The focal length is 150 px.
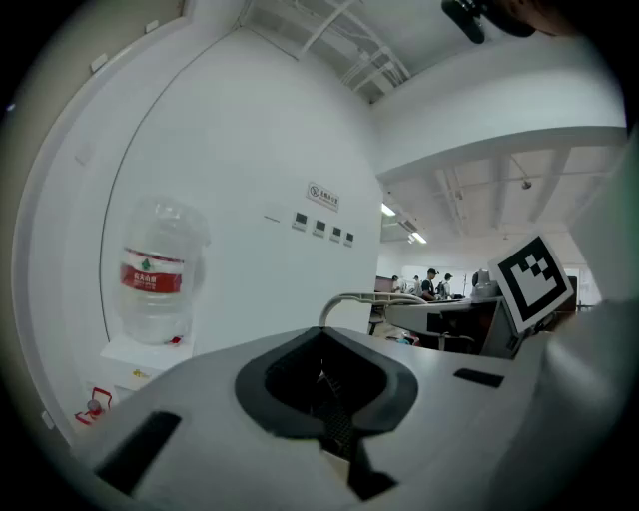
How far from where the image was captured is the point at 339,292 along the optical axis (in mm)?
1018

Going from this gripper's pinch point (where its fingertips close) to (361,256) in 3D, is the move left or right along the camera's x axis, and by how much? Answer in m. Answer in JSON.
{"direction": "right", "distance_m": 0.328}

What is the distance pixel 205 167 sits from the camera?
21.30 inches

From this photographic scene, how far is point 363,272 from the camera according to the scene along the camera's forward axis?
1.178 meters

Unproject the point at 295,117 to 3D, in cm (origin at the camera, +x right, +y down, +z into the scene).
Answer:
(-16.6, -95.9, 81.3)

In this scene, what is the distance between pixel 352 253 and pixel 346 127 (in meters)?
1.168

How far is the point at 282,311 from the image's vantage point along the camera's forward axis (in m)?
0.772

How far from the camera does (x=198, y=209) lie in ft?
1.770

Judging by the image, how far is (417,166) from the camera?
1.131m

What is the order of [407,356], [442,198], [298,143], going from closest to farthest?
[407,356], [298,143], [442,198]

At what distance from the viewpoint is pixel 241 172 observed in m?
0.644

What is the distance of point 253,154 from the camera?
67.3cm

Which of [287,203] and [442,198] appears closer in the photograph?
[287,203]

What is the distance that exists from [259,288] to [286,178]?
0.621 m

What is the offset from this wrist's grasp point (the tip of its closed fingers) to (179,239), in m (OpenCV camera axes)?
(-0.414, -0.104, 0.234)

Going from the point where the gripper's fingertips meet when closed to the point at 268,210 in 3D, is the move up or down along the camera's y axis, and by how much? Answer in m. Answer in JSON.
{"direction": "up", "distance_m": 0.291}

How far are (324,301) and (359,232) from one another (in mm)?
602

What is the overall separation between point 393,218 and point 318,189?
4486 mm

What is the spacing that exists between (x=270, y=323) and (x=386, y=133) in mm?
2158

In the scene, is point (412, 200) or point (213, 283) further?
point (412, 200)

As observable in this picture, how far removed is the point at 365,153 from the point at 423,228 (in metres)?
5.269

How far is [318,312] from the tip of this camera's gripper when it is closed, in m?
0.853

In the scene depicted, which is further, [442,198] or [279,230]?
[442,198]

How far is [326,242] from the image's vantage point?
958 mm

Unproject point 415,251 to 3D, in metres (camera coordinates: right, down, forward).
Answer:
(3.764, -0.210, 5.301)

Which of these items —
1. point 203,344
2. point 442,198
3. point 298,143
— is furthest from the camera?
point 442,198

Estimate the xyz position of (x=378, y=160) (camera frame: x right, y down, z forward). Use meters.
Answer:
(0.632, -1.023, 1.381)
